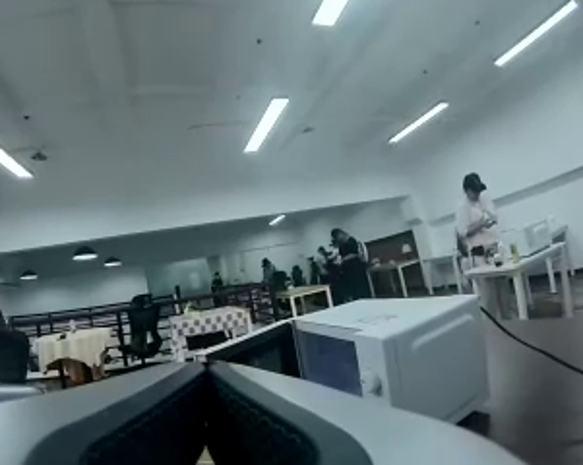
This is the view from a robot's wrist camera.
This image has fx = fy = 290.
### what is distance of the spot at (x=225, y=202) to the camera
4.82 metres

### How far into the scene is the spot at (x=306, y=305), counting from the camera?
5.89 metres

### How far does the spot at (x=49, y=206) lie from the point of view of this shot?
3.67 metres

